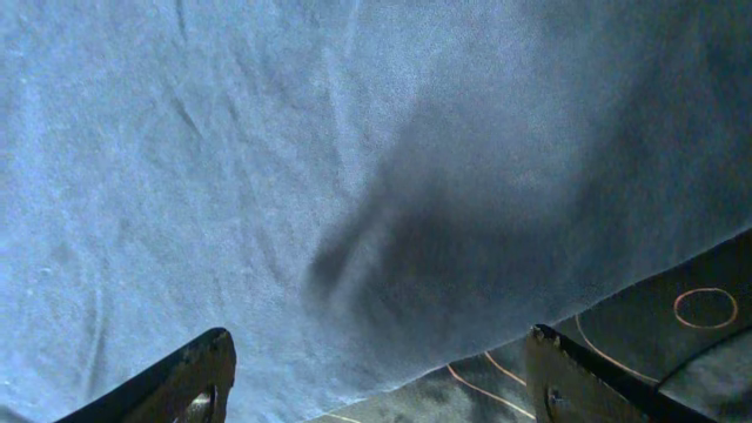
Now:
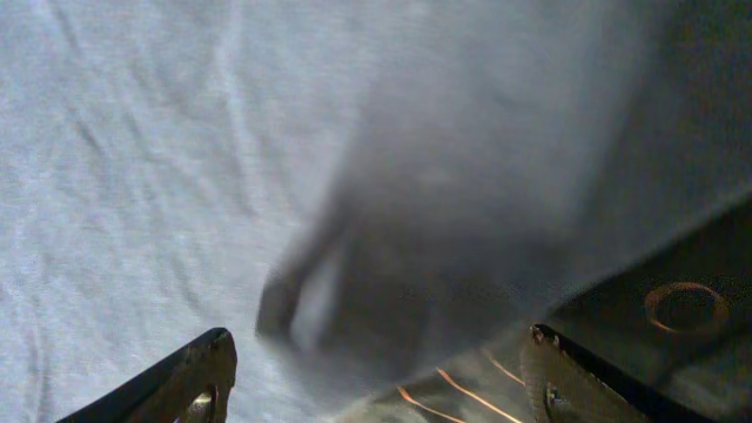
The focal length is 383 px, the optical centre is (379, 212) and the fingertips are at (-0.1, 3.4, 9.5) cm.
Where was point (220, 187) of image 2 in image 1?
[315, 171]
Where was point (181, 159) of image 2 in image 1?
[277, 143]
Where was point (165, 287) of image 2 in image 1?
[248, 258]
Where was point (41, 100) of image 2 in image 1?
[139, 75]
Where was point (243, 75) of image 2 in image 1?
[349, 75]
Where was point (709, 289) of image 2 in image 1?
[727, 294]
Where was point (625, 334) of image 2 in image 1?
[653, 327]
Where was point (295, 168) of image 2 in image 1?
[391, 161]
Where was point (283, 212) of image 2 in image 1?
[376, 198]
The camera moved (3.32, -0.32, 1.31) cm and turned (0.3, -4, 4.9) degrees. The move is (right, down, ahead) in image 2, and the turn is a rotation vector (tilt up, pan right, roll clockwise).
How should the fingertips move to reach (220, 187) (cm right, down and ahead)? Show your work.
Same point in image 1: (315, 171)
Lens distortion: small
With the camera's turn undone = (315, 171) rotated by (-0.3, 4, -4.9) degrees = (339, 178)
Parallax in x = 339 − 220 = 119 px
Pixels from centre = 339 − 379 = -40 px
Depth = (focal length × move right − pixels from centre × move ahead) ÷ parallax = (383 × 3.32 − (-40) × 1.31) ÷ 119 = (1271.56 − (-52.4)) ÷ 119 = 1323.96 ÷ 119 = 11.1 cm
Right of the camera = (x − centre x) × depth ÷ focal length = (220 − 379) × 11.1 ÷ 383 = -4.6 cm
Down from the camera = (y − centre y) × depth ÷ focal length = (187 − 212) × 11.1 ÷ 383 = -0.7 cm
Offset = (right, down, depth) − fingertips = (-4.6, -0.7, 11.1) − (-0.1, 3.4, 9.5) = (-4.5, -4.1, 1.6) cm
If I closed now, would that point be between the fingertips? no
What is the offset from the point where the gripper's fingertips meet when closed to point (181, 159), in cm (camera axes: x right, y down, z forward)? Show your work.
Same point in image 1: (277, 143)
Lens distortion: small
With the camera's turn undone = (277, 143) rotated by (-0.3, 4, -4.9) degrees = (300, 154)
Parallax in x = 300 − 181 = 119 px
Pixels from centre = 300 − 379 = -79 px
Depth = (focal length × move right − pixels from centre × move ahead) ÷ parallax = (383 × 3.32 − (-79) × 1.31) ÷ 119 = (1271.56 − (-103.49)) ÷ 119 = 1375.05 ÷ 119 = 11.6 cm
Right of the camera = (x − centre x) × depth ÷ focal length = (181 − 379) × 11.6 ÷ 383 = -6.0 cm
Down from the camera = (y − centre y) × depth ÷ focal length = (159 − 212) × 11.6 ÷ 383 = -1.6 cm
Offset = (right, down, depth) − fingertips = (-6.0, -1.6, 11.6) − (-0.1, 3.4, 9.5) = (-5.9, -5.0, 2.1) cm
If I closed now, would that point be between the fingertips? no
